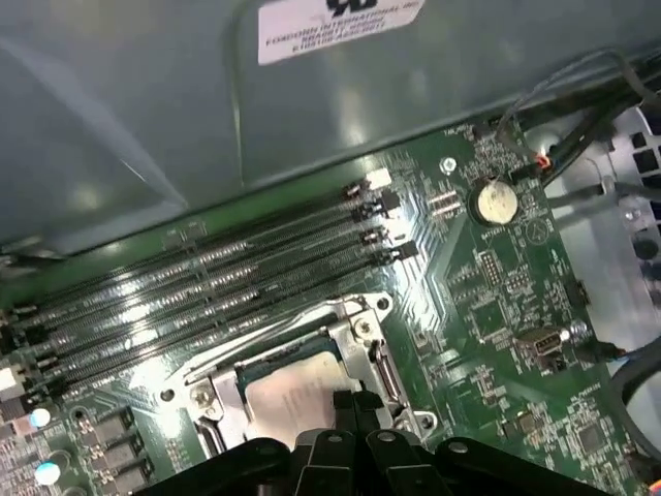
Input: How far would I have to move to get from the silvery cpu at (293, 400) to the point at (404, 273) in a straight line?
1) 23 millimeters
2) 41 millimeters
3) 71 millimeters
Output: 3) 71 millimeters
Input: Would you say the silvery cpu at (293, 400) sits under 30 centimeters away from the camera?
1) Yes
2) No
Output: 1) Yes
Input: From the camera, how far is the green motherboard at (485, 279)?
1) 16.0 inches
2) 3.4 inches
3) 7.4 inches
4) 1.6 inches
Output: 3) 7.4 inches
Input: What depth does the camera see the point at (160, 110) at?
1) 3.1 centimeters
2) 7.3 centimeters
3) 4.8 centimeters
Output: 2) 7.3 centimeters
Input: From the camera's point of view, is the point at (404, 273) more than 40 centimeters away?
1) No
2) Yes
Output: 1) No
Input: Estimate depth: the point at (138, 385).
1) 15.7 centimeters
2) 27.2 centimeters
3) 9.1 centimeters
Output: 1) 15.7 centimeters
